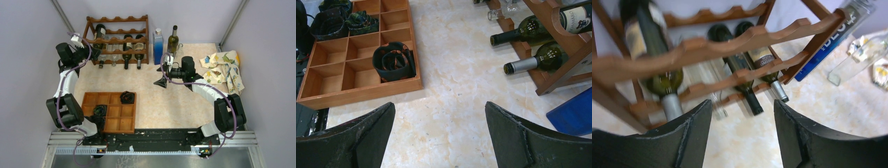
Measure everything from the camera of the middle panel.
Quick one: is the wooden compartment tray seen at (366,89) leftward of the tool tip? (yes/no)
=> Yes
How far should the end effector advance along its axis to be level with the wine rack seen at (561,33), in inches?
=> Around 6.4 inches
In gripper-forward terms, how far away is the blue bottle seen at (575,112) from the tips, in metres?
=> Around 0.049 metres
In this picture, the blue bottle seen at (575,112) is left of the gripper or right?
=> Right
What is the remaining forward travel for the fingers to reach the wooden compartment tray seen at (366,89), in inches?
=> Around 4.7 inches
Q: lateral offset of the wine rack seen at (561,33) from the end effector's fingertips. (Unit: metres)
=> Right 0.216 metres
